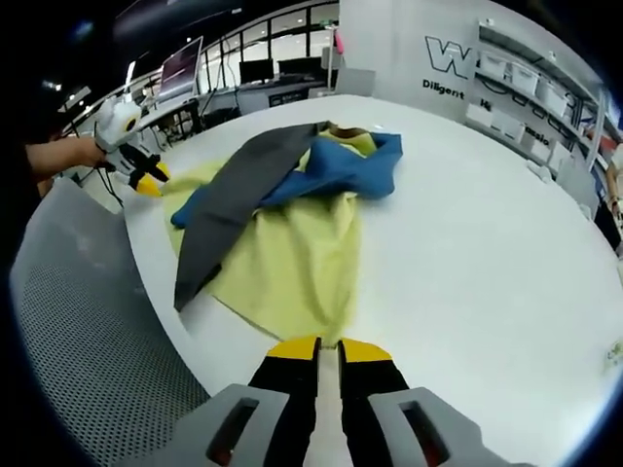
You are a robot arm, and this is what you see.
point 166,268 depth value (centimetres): 16.9
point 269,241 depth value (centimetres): 18.2
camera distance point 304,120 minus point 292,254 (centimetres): 32.3
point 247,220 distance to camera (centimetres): 19.6
